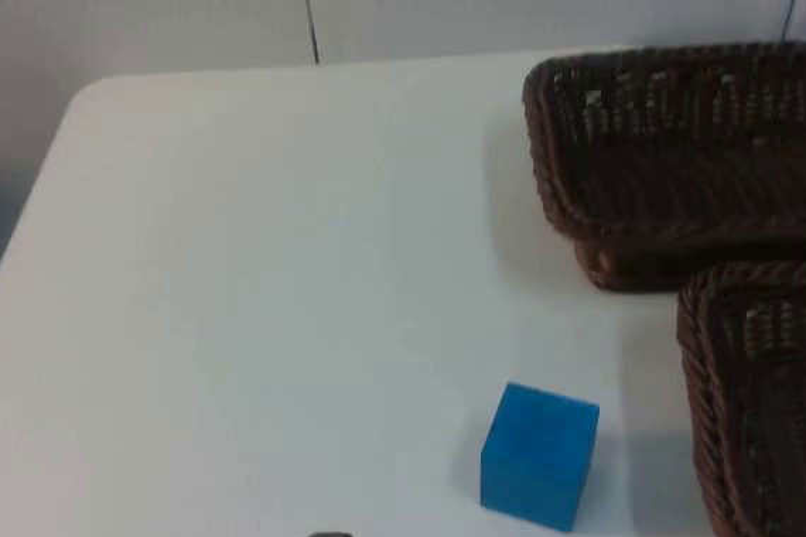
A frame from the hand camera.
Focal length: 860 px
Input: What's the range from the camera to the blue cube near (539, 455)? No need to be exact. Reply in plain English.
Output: Seen from the camera, the blue cube near (539, 455) lies at a depth of 42 centimeters.
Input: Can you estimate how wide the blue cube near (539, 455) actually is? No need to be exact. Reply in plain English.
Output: To fit around the blue cube near (539, 455), the fingers should spread 5 centimeters.
